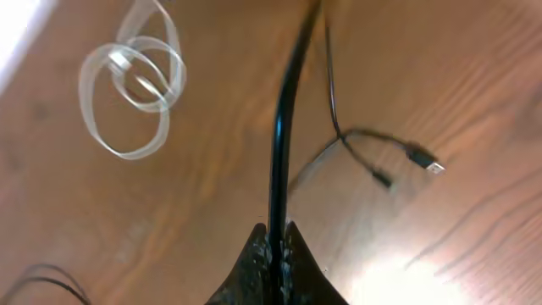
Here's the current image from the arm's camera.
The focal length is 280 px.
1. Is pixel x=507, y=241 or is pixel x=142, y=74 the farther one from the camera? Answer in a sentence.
Pixel x=142, y=74 is farther.
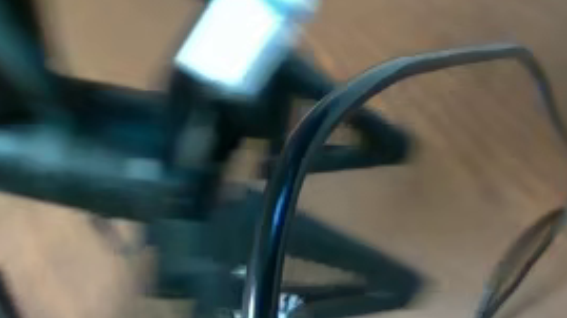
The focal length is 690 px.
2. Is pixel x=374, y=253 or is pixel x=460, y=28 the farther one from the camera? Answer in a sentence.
Pixel x=460, y=28 is farther.
